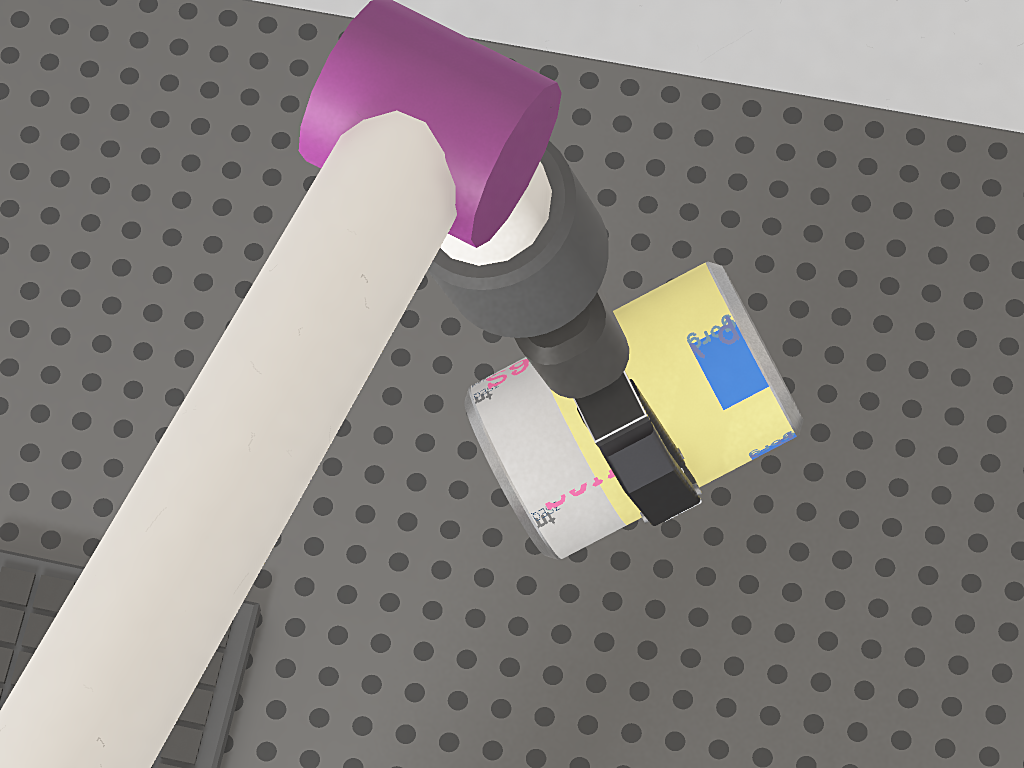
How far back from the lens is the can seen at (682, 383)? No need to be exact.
1.3 m.
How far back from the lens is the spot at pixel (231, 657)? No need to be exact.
1.7 m.
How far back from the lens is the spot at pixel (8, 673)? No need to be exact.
1.7 m.
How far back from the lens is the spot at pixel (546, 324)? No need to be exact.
1.2 m.
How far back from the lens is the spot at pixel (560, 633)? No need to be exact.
1.7 m.
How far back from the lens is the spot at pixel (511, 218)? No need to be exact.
1.1 m.
